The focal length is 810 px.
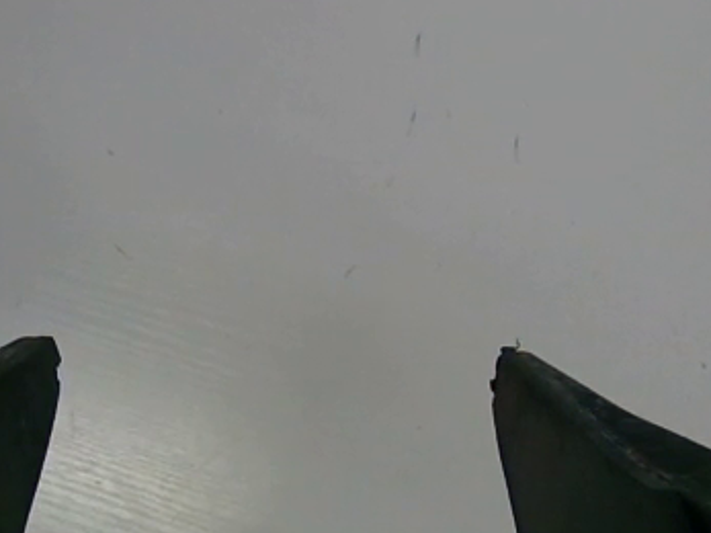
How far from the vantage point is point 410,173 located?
45.3 centimetres

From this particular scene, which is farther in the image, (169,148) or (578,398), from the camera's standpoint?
(169,148)

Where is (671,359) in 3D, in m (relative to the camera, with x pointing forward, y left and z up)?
(0.450, -0.172, -0.051)

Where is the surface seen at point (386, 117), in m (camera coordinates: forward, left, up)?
(0.463, -0.017, 0.085)

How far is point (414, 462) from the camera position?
1.297ft

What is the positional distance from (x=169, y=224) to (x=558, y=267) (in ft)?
0.70

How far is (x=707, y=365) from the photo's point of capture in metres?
0.46

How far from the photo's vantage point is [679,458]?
0.303 feet

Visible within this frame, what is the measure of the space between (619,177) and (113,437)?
323mm

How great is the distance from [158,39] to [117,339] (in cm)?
17.5

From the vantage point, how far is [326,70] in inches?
18.30

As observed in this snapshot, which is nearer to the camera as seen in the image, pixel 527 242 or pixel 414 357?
pixel 414 357

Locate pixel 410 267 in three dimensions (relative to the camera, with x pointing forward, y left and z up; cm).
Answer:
(43.2, -2.9, -0.1)

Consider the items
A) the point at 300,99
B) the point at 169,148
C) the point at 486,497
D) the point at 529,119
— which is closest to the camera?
the point at 486,497

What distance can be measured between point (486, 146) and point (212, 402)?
8.54 inches

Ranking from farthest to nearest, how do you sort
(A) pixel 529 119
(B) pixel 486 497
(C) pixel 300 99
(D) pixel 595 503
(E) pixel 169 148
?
1. (A) pixel 529 119
2. (C) pixel 300 99
3. (E) pixel 169 148
4. (B) pixel 486 497
5. (D) pixel 595 503

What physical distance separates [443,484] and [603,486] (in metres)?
0.31

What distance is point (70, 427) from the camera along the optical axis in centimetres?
36.2

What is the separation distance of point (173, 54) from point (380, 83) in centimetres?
11.9

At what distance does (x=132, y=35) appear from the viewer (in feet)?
1.45

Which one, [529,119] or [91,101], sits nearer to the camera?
[91,101]

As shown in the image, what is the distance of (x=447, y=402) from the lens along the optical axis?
1.346 ft

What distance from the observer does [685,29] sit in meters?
0.54
